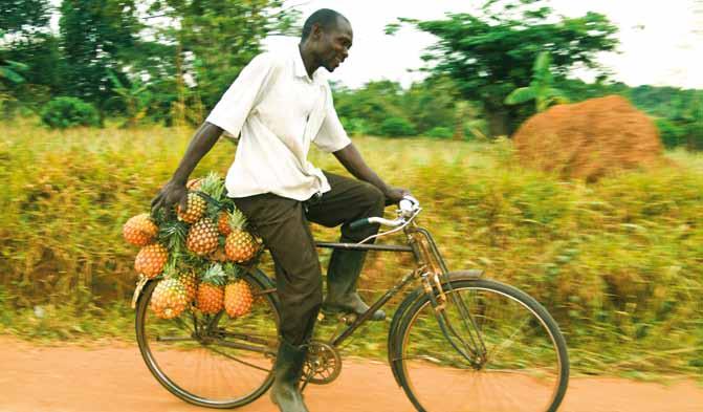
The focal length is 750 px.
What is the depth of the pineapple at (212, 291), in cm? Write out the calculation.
Edges: (213, 263), (209, 313)
Real size ≈ 26.0 cm
Apparent size = √((213 - 209)² + (313 - 263)²) = 50 px
Depth = focal length × real size / apparent size = 750 × 26.0 / 50 = 390.0 cm
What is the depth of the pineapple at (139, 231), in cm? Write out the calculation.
Edges: (125, 239), (153, 221)
Real size ≈ 17.3 cm
Apparent size = √((153 - 125)² + (239 - 221)²) = 33 px
Depth = focal length × real size / apparent size = 750 × 17.3 / 33 = 393.2 cm
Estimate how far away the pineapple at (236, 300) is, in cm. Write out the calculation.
Edges: (238, 279), (238, 317)
Real size ≈ 19.2 cm
Apparent size = 317 - 279 = 38 px
Depth = focal length × real size / apparent size = 750 × 19.2 / 38 = 378.9 cm
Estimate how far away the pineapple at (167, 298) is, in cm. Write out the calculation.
Edges: (169, 277), (169, 318)
Real size ≈ 20.7 cm
Apparent size = 318 - 277 = 41 px
Depth = focal length × real size / apparent size = 750 × 20.7 / 41 = 378.7 cm
